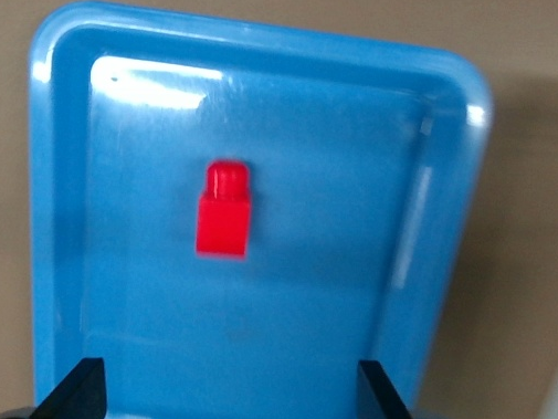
does the gripper's pointing line pass within 4.5 cm of the small bright red plastic block
Yes or no? Answer: No
Find: distance between gripper tips and the blue tray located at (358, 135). Answer in centimetres. Answer: ~18.0 cm
In the direction the gripper is pointing, how far off is the small bright red plastic block (centimetres)? Answer: ~9.7 cm
